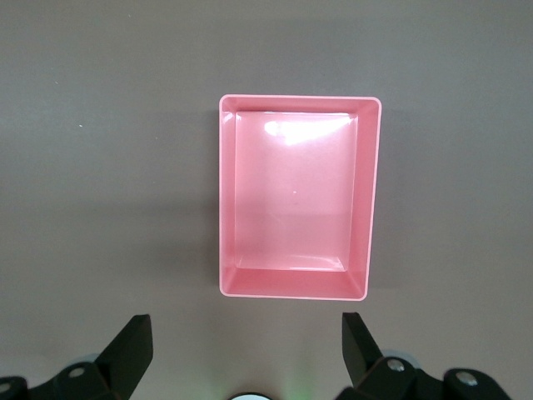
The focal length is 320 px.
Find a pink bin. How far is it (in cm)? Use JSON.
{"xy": [371, 192], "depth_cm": 50.3}
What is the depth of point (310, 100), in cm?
49.1
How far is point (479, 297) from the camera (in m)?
0.617
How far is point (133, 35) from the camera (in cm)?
56.4
